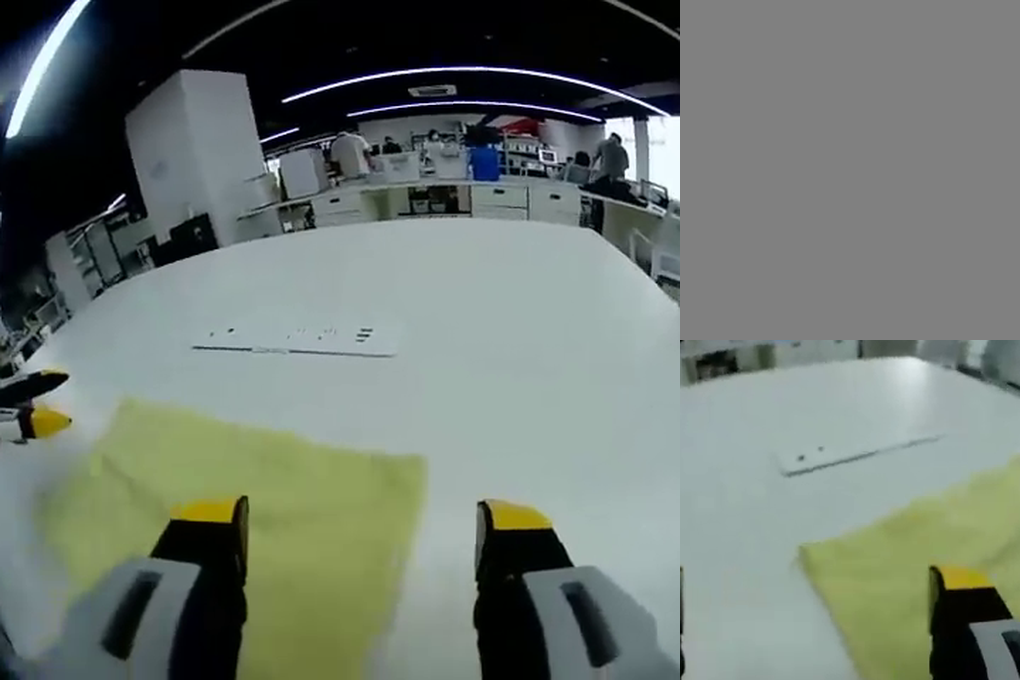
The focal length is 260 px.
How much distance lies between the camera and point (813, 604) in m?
0.187

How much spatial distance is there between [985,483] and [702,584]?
33.1 centimetres

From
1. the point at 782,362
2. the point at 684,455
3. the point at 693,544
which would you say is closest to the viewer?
the point at 693,544

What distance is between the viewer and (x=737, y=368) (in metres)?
3.729

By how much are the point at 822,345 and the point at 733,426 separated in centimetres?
197.1

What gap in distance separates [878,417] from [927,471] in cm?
17.3

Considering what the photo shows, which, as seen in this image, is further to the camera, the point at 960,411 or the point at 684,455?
the point at 960,411

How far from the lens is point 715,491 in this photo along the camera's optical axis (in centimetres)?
27.3

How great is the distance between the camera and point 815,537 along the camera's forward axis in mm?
235

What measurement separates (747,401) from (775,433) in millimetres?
202

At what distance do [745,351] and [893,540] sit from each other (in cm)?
450.5

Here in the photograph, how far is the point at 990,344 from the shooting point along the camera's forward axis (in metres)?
3.122

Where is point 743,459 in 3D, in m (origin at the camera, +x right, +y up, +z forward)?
(-0.146, 0.068, 0.327)

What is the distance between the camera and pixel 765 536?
23.2 cm

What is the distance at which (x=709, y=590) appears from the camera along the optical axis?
0.182m

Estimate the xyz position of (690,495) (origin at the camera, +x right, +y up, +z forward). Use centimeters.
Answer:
(-18.8, 1.1, 26.4)

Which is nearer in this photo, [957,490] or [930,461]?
[957,490]

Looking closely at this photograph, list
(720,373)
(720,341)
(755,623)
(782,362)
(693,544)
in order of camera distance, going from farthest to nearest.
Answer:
1. (720,373)
2. (782,362)
3. (720,341)
4. (693,544)
5. (755,623)

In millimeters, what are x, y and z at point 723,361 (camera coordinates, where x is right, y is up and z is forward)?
(-2204, 2626, 3629)

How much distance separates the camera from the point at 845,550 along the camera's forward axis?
0.223 metres

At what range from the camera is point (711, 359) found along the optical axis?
3522mm

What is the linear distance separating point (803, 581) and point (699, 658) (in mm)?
103

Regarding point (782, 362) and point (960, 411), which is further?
point (782, 362)
